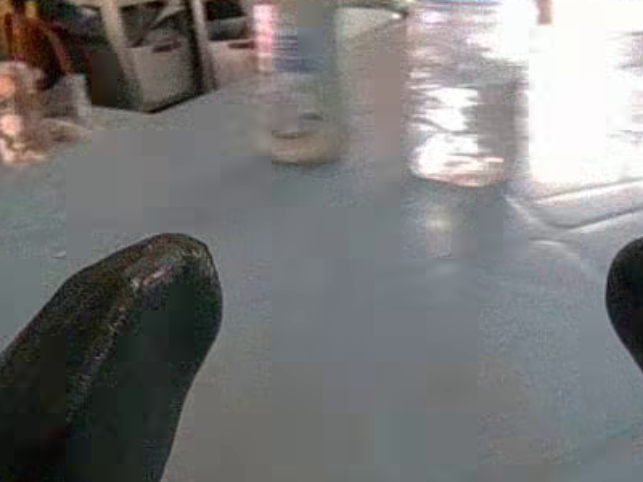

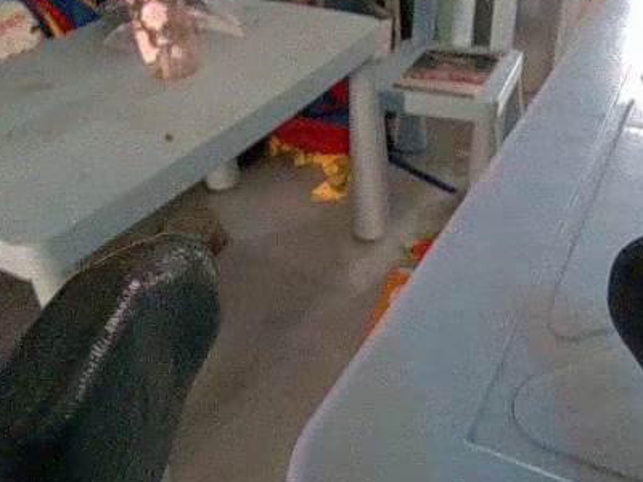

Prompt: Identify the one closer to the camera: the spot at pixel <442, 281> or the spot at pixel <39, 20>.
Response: the spot at pixel <442, 281>

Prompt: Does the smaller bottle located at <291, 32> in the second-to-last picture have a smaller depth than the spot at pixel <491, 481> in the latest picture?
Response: no

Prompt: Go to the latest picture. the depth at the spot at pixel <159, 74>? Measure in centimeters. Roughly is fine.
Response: 95 centimetres

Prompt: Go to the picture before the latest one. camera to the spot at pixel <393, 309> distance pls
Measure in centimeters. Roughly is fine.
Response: 24 centimetres

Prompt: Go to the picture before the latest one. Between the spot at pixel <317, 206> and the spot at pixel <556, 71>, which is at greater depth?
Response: the spot at pixel <556, 71>

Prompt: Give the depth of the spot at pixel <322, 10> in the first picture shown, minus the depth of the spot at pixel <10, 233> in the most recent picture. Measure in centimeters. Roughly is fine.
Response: -34 centimetres

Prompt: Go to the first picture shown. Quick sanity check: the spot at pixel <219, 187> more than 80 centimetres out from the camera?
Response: no

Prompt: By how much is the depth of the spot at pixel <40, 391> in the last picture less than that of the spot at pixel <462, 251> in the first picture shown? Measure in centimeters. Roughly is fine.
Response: 21 centimetres

